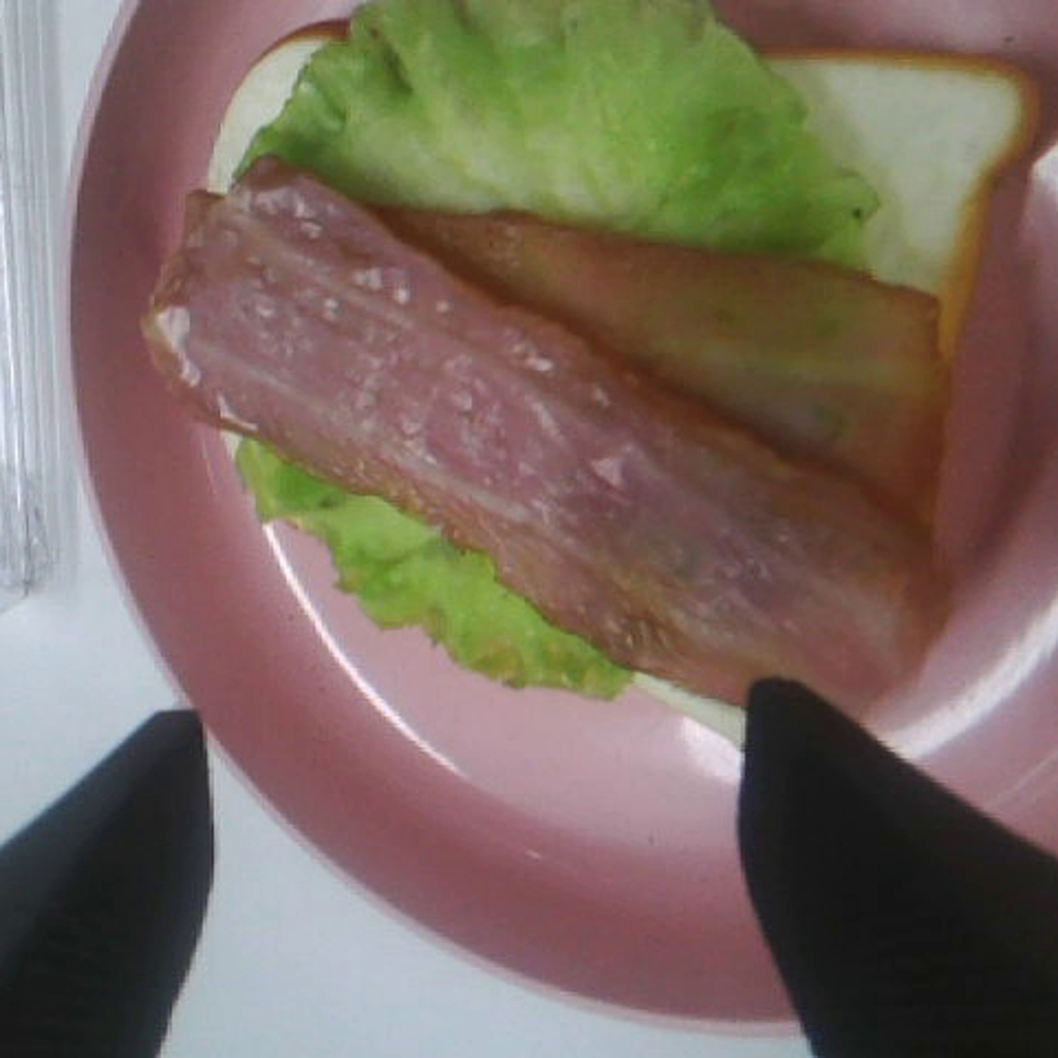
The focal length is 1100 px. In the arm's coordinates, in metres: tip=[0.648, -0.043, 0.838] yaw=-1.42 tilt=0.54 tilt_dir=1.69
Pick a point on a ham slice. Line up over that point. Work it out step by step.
Ham slice: at (721, 563)
Where the gripper would land: (637, 592)
Gap right in the image ~ 0.012 m
Gap up in the image ~ 0.007 m
Image right, in the arm's axes = (cos(yaw), sin(yaw)) = (cos(-1.42), sin(-1.42)) = (0.150, -0.989)
Image up, in the arm's axes = (-sin(yaw), cos(yaw)) = (0.989, 0.150)
Move = gap right * image right + gap up * image up = 0.012 * (0.150, -0.989) + 0.007 * (0.989, 0.150) = (0.009, -0.011) m
New position = tip + move = (0.648, -0.043) + (0.009, -0.011) = (0.657, -0.054) m
Length of the move = sqrt(0.009**2 + (-0.011)**2) = 0.014 m
Lined up before moving (within 0.02 m)? 0.014 < 0.02, so yes
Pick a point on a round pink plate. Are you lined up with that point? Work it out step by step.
Round pink plate: at (549, 827)
Where the gripper would land: (637, 592)
Gap right in the image ~ -0.022 m
Gap up in the image ~ -0.065 m
Image right, in the arm's axes = (cos(yaw), sin(yaw)) = (cos(-1.42), sin(-1.42)) = (0.150, -0.989)
Image up, in the arm's axes = (-sin(yaw), cos(yaw)) = (0.989, 0.150)
Move = gap right * image right + gap up * image up = -0.022 * (0.150, -0.989) + (-0.065) * (0.989, 0.150) = (-0.068, 0.012) m
New position = tip + move = (0.648, -0.043) + (-0.068, 0.012) = (0.580, -0.031) m
Length of the move = sqrt((-0.068)**2 + 0.012**2) = 0.069 m
Lined up (within 0.02 m)? 0.069 >= 0.02, so no
